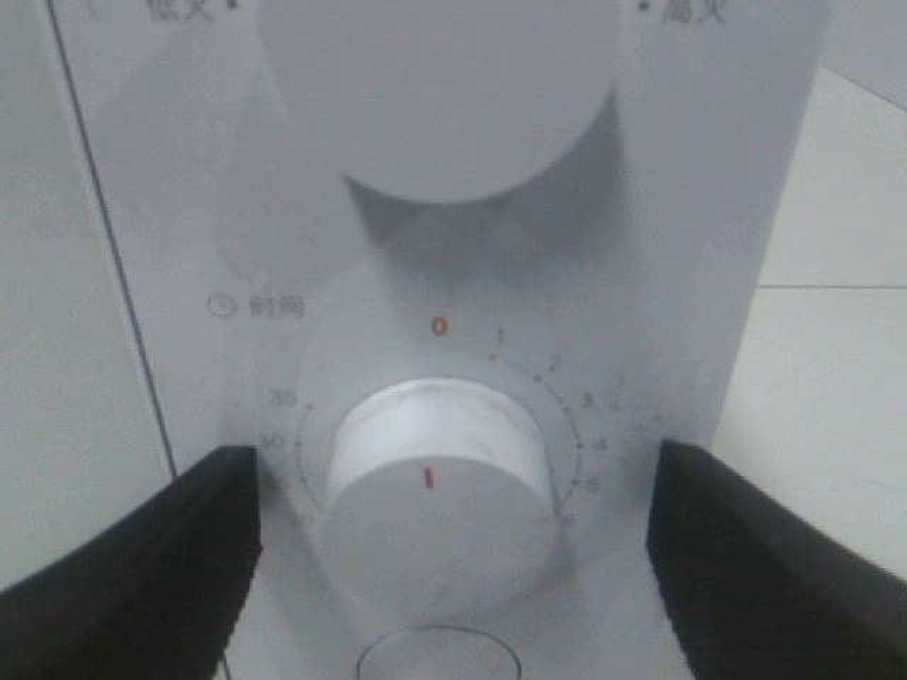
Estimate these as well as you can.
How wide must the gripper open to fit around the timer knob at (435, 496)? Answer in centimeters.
Somewhere near 3.7 cm.
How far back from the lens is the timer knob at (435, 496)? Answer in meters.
That's 0.108 m.
